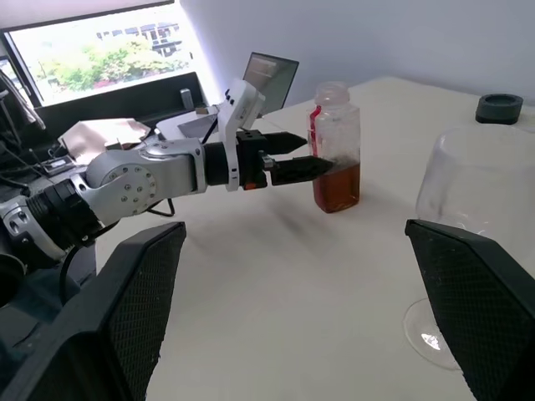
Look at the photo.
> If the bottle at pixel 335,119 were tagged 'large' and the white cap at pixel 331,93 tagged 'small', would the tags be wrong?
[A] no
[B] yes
[A]
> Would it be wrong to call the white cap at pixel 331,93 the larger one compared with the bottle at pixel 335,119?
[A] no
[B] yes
[B]
